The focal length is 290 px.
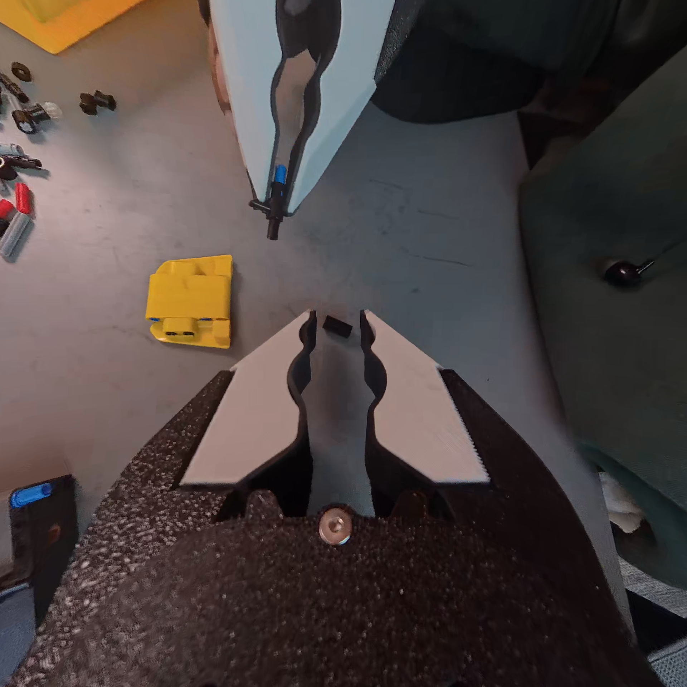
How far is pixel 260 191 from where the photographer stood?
0.405 feet

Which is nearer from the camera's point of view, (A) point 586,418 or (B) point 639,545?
(A) point 586,418

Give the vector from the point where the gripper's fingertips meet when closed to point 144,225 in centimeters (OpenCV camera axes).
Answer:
(-11.1, -5.1, 0.8)

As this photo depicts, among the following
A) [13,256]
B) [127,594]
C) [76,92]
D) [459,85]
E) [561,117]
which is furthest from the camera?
[561,117]

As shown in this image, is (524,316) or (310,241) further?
(524,316)

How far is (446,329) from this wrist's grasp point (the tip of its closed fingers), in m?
0.074

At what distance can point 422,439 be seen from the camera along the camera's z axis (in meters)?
0.073

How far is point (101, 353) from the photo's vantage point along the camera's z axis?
14.1 centimetres

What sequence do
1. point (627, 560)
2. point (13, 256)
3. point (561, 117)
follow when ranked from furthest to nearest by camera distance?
point (561, 117) > point (627, 560) > point (13, 256)

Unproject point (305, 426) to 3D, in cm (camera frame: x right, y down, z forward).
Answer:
(-1.0, 2.3, 7.8)

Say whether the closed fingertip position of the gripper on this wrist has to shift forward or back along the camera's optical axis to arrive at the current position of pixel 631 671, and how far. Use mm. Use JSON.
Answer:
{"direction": "back", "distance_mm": 112}

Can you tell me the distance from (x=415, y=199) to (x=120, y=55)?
21.3 centimetres

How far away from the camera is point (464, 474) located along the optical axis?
0.213 feet

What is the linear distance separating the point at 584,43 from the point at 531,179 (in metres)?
0.127

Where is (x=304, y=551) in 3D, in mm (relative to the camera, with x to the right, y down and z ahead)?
(-7, 35, 49)

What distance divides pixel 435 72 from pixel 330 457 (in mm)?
283

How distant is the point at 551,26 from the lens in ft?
0.723

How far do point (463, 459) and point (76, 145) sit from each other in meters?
0.248

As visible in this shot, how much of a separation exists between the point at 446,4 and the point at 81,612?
34.1 centimetres

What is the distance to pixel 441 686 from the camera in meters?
0.037

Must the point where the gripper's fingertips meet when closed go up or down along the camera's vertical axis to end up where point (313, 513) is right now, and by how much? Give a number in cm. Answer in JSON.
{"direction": "down", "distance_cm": 9.9}

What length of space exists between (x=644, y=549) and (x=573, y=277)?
0.177m

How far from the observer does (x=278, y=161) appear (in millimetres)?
192

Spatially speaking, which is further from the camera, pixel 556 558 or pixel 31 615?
pixel 31 615

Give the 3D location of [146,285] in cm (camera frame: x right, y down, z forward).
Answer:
(-10.5, -3.1, 15.3)

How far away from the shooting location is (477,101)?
23.5cm

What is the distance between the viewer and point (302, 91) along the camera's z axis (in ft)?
0.694
